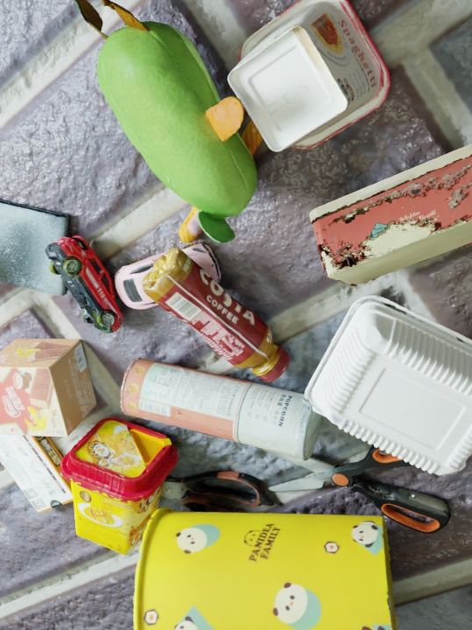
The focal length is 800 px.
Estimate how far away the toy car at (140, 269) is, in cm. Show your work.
Edge pixels: (117, 294), (216, 257)
Physical span ≈ 11.4 cm
Span in the image = √((216 - 117)² + (294 - 257)²) = 106 px
Depth = focal length × physical span / span in the image = 800 × 11.4 / 106 = 86.0 cm
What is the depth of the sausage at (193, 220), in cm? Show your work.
Edge pixels: (258, 130), (185, 243)
Physical span ≈ 13.5 cm
Span in the image = √((258 - 185)² + (243 - 130)²) = 135 px
Depth = focal length × physical span / span in the image = 800 × 13.5 / 135 = 80.0 cm
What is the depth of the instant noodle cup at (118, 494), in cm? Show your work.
Edge pixels: (137, 424), (86, 539)
Physical span ≈ 15.1 cm
Span in the image = √((137 - 86)² + (539 - 424)²) = 126 px
Depth = focal length × physical span / span in the image = 800 × 15.1 / 126 = 95.9 cm
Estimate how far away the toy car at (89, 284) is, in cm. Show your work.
Edge pixels: (59, 239), (118, 329)
Physical span ≈ 11.9 cm
Span in the image = √((118 - 59)² + (329 - 239)²) = 108 px
Depth = focal length × physical span / span in the image = 800 × 11.9 / 108 = 88.1 cm
